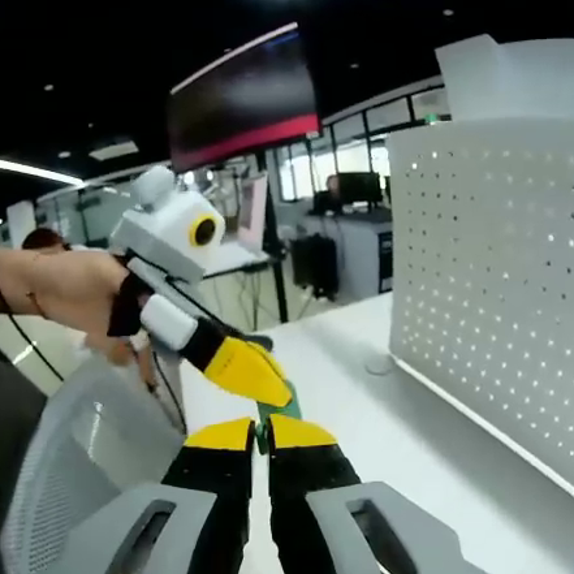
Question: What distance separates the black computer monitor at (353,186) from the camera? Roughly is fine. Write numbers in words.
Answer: two thousand seven hundred sixty-four millimetres

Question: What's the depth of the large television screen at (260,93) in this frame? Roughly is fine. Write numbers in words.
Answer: five hundred ninety-seven millimetres

